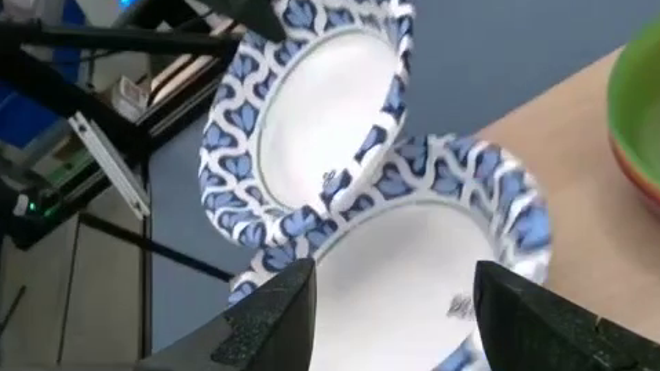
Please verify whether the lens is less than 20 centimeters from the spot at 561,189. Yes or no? no
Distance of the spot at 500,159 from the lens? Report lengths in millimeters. 212
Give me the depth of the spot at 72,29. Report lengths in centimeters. 49.4
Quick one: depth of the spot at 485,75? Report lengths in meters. 0.382
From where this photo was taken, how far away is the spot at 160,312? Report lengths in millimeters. 472
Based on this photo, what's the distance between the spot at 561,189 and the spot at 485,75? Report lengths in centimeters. 15.9
